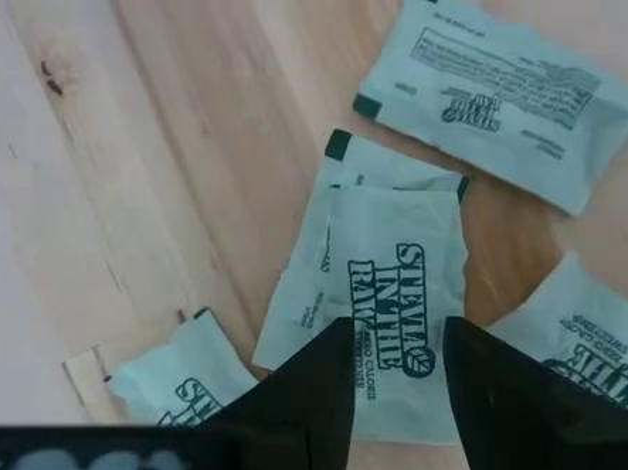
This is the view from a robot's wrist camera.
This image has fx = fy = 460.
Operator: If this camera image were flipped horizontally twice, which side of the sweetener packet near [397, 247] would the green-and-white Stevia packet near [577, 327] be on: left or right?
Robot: Right
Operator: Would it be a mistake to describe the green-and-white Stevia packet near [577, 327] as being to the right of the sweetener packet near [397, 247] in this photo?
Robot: No
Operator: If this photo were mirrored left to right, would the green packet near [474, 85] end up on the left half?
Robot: Yes
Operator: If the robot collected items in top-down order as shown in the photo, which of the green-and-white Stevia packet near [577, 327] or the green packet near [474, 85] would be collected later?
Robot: The green-and-white Stevia packet
